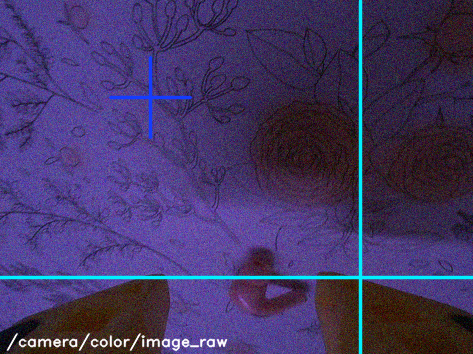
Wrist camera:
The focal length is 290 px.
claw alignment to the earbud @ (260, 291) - right: 0.8 centimeters, then down: 1.9 centimeters
